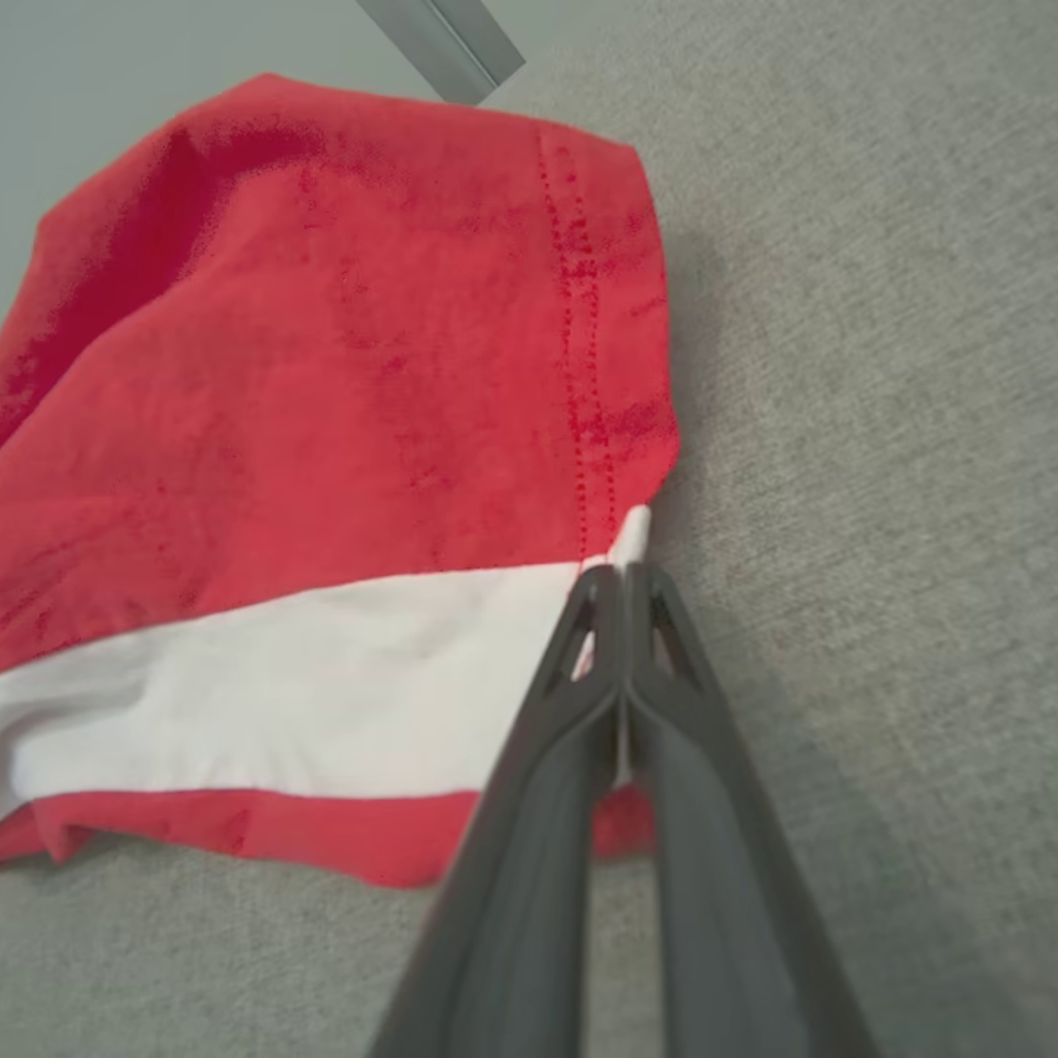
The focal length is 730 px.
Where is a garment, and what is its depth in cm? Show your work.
Pixel: (326, 428)
Edges: (200, 845), (426, 104)
Span in pixels = √((426 − 200)² + (845 − 104)²) = 775 px
True span ≈ 15.3 cm
Depth = focal length × true span / span in pixels = 730 × 15.3 / 775 = 14.4 cm
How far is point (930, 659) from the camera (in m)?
0.091
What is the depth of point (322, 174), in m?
0.142
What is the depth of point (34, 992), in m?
0.183
